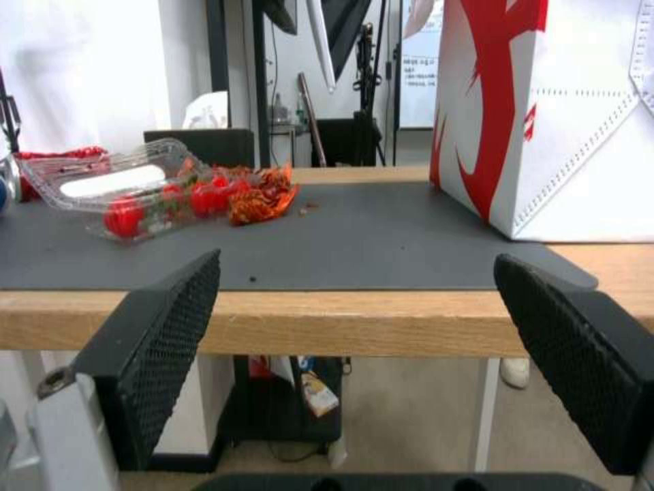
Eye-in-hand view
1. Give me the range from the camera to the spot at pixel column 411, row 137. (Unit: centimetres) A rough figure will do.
267 centimetres from the camera.
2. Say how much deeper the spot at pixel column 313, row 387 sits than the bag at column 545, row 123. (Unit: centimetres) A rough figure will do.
by 98 centimetres
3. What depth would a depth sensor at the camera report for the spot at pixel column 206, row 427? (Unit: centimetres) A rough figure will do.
The depth is 106 centimetres.
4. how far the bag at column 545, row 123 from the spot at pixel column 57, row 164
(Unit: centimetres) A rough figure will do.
About 53 centimetres, straight-line.
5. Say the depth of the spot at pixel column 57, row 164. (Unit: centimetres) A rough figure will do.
41 centimetres from the camera.
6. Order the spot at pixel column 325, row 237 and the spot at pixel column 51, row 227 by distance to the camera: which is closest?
The spot at pixel column 325, row 237 is closer to the camera.
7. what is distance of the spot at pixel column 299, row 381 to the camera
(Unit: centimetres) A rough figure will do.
I'd say 120 centimetres.
